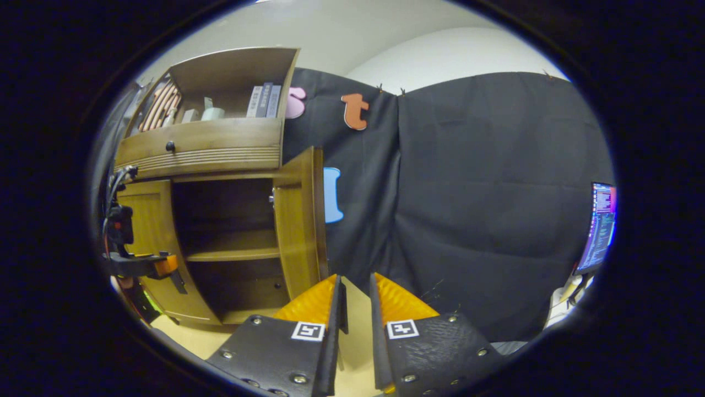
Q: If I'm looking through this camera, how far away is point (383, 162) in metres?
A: about 0.939 m
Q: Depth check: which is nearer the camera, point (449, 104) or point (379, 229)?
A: point (449, 104)
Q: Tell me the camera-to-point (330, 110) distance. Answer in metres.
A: about 0.843 m
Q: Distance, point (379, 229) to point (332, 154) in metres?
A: about 0.519 m
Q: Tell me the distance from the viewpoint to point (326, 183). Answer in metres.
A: about 0.846 m
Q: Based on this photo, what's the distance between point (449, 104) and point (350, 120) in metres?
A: about 0.538 m
